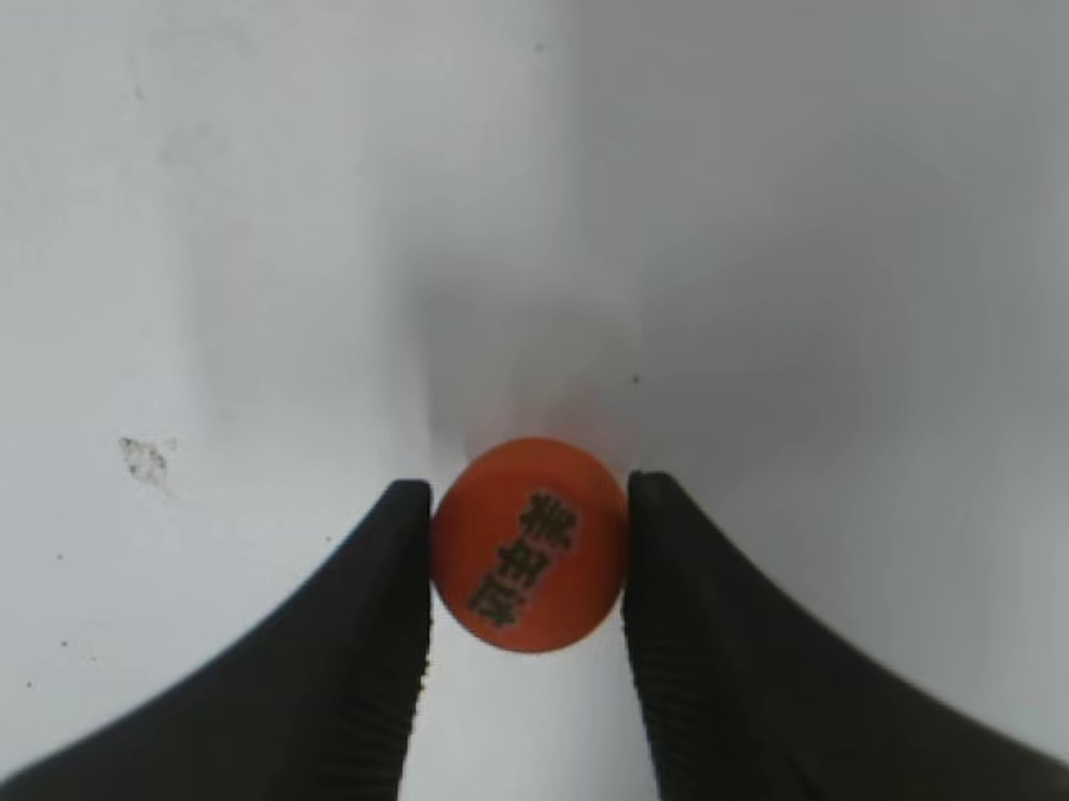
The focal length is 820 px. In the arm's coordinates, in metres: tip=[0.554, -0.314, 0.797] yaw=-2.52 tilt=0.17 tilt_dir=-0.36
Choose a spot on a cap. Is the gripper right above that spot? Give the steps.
Cap: pixel (531, 543)
Where the gripper would land: (530, 541)
Gap right in the image ≈ 0.001 m
Gap up in the image ≈ 0.004 m
Image right, in the arm's axes = (cos(yaw), sin(yaw)) = (cos(-2.52), sin(-2.52)) = (-0.813, -0.582)
Image up, in the arm's axes = (-sin(yaw), cos(yaw)) = (0.582, -0.813)
Move = gap right × image right + gap up × image up = 0.001 × (-0.813, -0.582) + 0.004 × (0.582, -0.813) = (0.002, -0.004) m
Goal = tip + move = (0.554, -0.314) + (0.002, -0.004) = (0.556, -0.318) m
Distance to move = √(0.002² + (-0.004)²) = 0.004 m
Lined up (within 0.02 m)? 0.004 < 0.02, so yes
